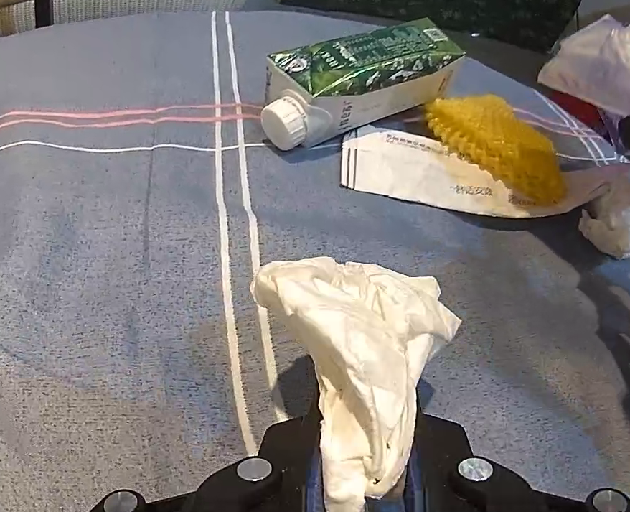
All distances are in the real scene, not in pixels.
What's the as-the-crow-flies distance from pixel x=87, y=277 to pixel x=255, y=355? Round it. 8 cm
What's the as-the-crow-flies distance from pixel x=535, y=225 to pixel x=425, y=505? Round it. 22 cm
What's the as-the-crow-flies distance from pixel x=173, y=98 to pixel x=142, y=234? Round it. 12 cm
